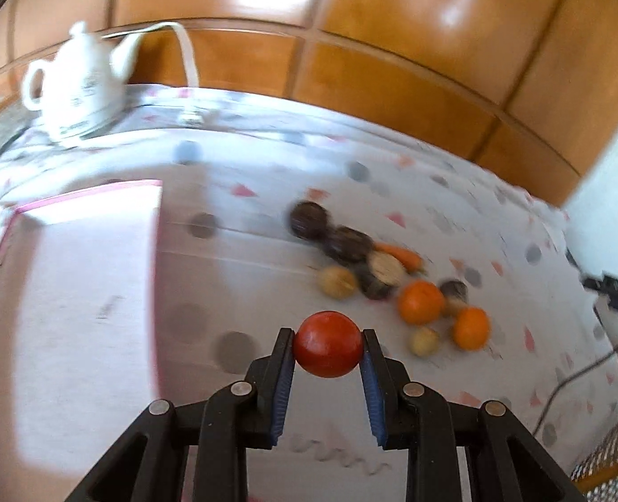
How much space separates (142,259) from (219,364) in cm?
10.4

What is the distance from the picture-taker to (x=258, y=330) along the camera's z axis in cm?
18.4

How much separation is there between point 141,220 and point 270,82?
0.315 meters

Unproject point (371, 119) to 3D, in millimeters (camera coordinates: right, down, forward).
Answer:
(105, -231, 432)

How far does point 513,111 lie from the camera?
0.370 m

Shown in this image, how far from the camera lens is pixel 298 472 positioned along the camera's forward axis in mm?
124

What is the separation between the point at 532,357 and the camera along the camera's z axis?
22.3 cm

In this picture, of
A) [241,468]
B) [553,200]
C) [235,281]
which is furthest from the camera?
[553,200]

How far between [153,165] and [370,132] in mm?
334

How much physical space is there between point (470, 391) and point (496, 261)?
21.2 centimetres

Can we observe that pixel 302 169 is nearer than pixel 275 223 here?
No

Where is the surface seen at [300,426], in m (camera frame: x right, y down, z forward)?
(-0.007, 0.109, 0.145)

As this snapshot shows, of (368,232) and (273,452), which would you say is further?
(368,232)

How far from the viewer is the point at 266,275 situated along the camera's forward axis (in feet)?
0.707

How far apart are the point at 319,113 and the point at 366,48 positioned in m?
0.136

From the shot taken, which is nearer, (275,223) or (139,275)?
(139,275)

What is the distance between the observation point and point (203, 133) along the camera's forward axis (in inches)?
11.23

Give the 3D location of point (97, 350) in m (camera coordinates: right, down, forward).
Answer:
(-0.146, 0.064, 0.136)

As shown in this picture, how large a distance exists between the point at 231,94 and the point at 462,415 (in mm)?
471

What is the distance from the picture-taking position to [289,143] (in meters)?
0.322

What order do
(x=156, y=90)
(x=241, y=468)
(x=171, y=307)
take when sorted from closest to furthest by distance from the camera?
(x=241, y=468), (x=171, y=307), (x=156, y=90)

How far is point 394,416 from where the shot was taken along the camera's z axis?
0.204 feet

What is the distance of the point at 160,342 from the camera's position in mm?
157
